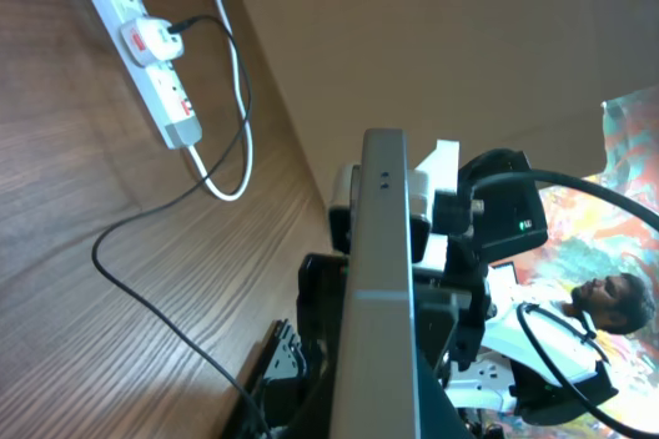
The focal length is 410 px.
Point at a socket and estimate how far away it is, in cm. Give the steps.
Location: (155, 79)
Opposite edges: (132, 78), (166, 61)
Apparent span = √((166 - 132)² + (78 - 61)²) = 38 px
Physical span ≈ 4.5 cm
Depth = focal length × physical span / apparent span = 410 × 4.5 / 38 = 48.6 cm
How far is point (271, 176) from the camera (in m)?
0.77
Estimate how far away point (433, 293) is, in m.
0.20
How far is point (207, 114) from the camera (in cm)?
61.7
